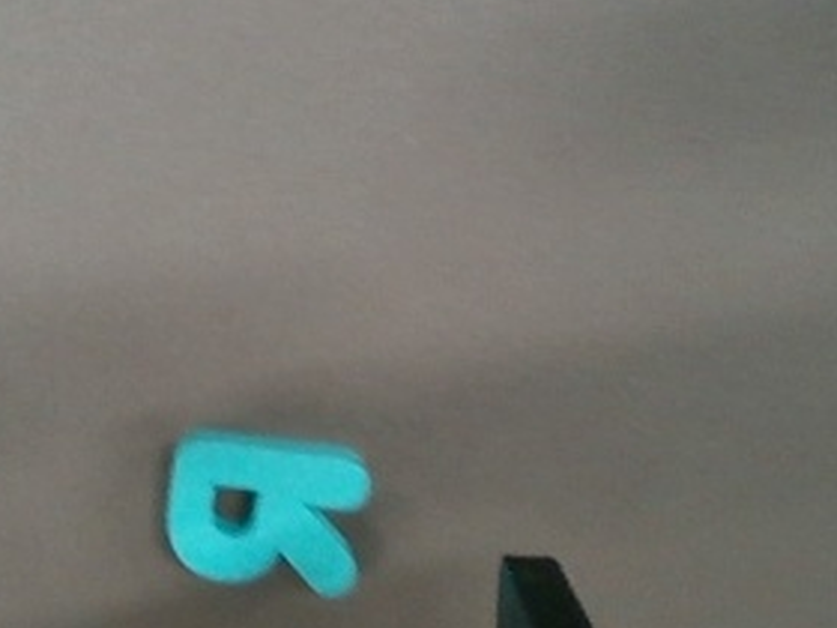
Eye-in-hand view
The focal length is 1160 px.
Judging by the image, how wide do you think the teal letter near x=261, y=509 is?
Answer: 3.0 centimetres.
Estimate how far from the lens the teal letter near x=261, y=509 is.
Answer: 20.2 centimetres.
